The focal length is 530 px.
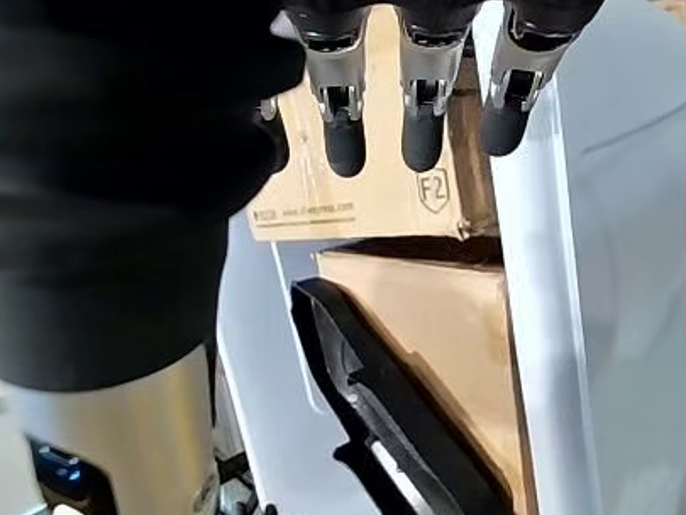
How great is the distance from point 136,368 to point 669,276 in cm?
41.7

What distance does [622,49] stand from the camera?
30.5cm

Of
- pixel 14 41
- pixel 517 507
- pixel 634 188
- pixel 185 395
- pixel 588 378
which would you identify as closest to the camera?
pixel 14 41

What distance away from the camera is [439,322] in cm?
38.7

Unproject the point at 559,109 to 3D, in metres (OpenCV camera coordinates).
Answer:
(0.089, -0.061, 0.212)

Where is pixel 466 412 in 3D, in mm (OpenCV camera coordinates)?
(92, 115, 391)

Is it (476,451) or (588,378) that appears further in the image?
(476,451)

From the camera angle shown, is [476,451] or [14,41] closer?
[14,41]

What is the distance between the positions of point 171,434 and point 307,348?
45.2 cm

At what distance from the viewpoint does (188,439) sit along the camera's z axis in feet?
0.263

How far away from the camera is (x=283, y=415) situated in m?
0.579

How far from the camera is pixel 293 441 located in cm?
58.7

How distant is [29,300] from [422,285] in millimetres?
346

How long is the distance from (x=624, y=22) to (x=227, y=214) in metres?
0.331

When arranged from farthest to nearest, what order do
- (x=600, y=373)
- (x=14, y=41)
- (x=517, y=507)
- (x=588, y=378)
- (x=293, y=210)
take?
(x=293, y=210), (x=517, y=507), (x=600, y=373), (x=588, y=378), (x=14, y=41)

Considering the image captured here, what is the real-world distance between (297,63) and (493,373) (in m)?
0.325

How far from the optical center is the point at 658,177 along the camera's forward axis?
357 millimetres

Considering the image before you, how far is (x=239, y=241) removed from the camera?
0.542 m

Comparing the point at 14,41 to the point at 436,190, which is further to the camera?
the point at 436,190

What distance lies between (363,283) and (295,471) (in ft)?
0.848

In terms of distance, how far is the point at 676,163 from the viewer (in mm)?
381

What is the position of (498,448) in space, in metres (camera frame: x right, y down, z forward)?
(0.111, 0.136, 0.373)

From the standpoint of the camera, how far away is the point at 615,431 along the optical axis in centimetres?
31.6
